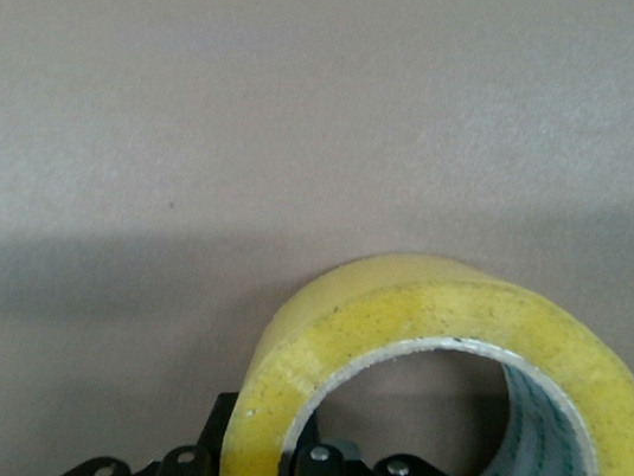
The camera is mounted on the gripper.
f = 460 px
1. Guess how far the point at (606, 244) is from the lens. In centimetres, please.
15.4 cm.
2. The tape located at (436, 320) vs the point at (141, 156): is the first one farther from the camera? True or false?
false
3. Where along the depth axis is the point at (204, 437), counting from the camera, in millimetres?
128 mm, roughly.
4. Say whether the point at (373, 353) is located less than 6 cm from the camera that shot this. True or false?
false
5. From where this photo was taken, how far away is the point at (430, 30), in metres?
Estimated at 0.157 m.
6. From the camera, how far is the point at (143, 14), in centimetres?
About 15.9 cm.
